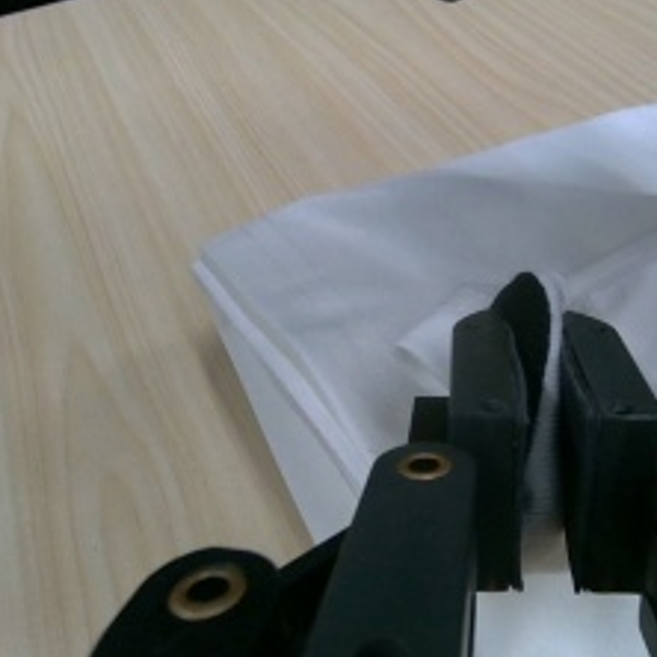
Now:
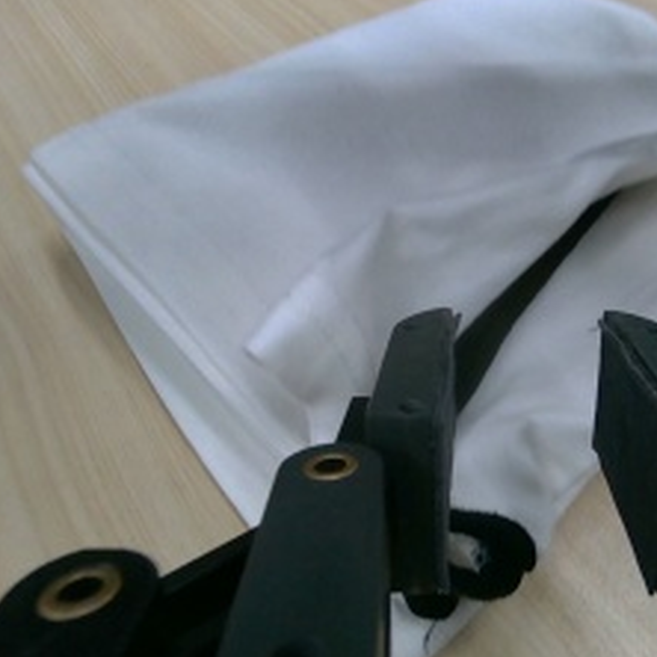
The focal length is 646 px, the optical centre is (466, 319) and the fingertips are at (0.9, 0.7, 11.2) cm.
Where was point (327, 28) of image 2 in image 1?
[494, 141]
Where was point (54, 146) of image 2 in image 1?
[223, 237]
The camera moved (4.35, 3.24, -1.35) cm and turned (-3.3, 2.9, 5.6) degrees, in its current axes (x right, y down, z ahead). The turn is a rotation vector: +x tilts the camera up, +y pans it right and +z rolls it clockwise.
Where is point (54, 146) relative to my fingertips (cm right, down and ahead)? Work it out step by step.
In image 1: (223, 237)
Lens distortion: small
Without the rotation = (223, 237) rotated by (3.3, -2.9, -5.6) degrees = (174, 223)
Shift in x = 174 - 54 = 120 px
Pixels from centre = 174 - 466 = -292 px
Depth = (focal length * move right - pixels from centre * move ahead) / shift = (646 * 4.35 - (-292) * (-1.35)) / 120 = (2810.1 - 394.2) / 120 = 2415.9 / 120 = 20.1 cm
Right of the camera = (x - centre x) * depth / focal length = (54 - 466) * 20.1 / 646 = -12.8 cm
Down from the camera = (y - centre y) * depth / focal length = (146 - 319) * 20.1 / 646 = -5.4 cm
From the fingertips = (right, down, depth) - fingertips = (-12.8, -5.4, 20.1) - (0.9, 0.7, 11.2) = (-13.7, -6.1, 8.9) cm
Between the fingers? no
